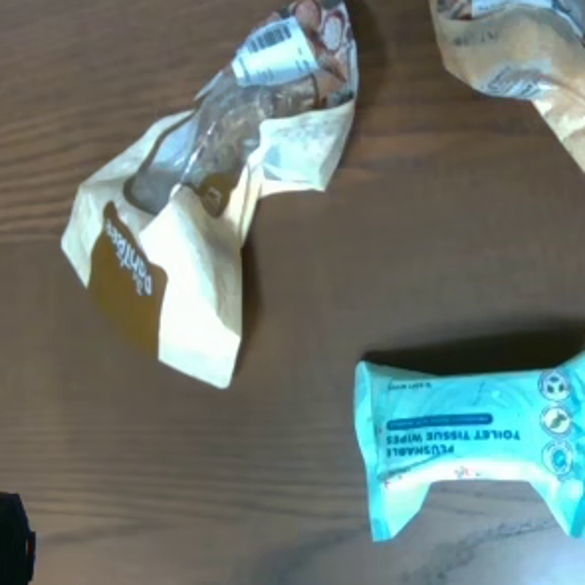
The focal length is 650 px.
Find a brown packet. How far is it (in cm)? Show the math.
Position in the image: (167, 312)
Endpoints: (128, 337), (294, 2)
Size in pixels = sqrt((294 - 128)^2 + (337 - 2)^2) = 374 px
Physical size: about 20.2 cm
Distance = focal length * physical size / size in pixels = 650 * 20.2 / 374 = 35.1 cm
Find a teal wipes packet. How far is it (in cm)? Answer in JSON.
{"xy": [498, 425], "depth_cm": 27.9}
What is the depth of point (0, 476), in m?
0.419
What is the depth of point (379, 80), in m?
0.346
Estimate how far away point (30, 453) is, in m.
0.412
